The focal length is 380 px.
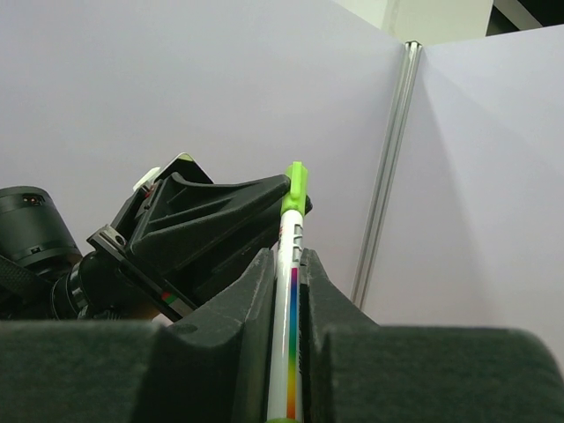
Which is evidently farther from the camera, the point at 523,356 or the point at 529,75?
the point at 529,75

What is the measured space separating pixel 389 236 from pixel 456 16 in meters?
0.921

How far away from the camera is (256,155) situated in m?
0.752

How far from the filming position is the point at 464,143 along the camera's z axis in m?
0.774

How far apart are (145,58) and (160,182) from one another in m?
0.444

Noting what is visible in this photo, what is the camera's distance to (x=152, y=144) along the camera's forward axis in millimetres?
651

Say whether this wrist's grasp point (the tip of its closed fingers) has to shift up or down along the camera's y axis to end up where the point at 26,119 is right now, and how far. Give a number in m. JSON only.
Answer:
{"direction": "up", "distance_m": 0.150}

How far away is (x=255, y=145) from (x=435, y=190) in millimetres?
408

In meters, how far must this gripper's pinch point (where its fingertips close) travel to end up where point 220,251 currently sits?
0.052

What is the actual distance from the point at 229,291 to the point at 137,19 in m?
0.630

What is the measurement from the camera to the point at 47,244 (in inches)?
10.06

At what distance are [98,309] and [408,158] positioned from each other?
2.646ft

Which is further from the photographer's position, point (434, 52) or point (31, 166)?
point (434, 52)

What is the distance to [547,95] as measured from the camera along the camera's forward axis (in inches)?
25.33

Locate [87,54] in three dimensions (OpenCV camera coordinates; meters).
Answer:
(-0.290, -0.236, 0.579)

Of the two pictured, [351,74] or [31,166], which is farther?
[351,74]

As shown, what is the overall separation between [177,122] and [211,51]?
13.8 cm

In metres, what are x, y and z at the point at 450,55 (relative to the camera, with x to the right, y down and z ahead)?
(0.377, -0.349, 0.817)

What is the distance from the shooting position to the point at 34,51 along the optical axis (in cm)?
54.8

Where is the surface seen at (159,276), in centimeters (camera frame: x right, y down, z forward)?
(-5.9, 3.1, 18.8)

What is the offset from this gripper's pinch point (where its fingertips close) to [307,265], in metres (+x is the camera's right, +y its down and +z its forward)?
(0.005, -0.001, -0.027)

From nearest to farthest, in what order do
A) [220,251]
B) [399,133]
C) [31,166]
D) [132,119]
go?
[220,251], [31,166], [132,119], [399,133]

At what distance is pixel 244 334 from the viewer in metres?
0.073

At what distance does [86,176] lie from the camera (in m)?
0.610

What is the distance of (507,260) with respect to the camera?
0.684 meters

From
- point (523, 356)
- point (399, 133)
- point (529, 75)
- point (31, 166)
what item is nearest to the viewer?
point (523, 356)

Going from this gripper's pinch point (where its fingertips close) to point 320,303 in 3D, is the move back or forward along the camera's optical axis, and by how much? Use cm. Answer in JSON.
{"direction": "back", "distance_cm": 5.9}
